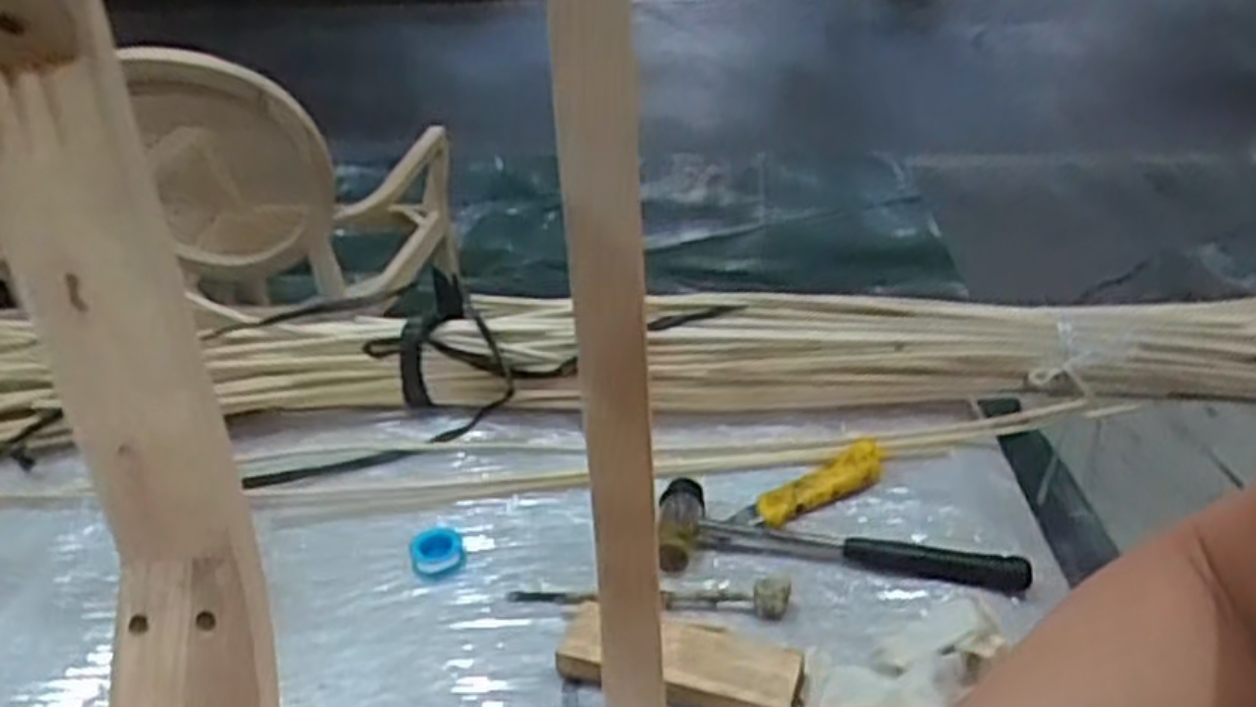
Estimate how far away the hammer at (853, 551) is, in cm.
80.0
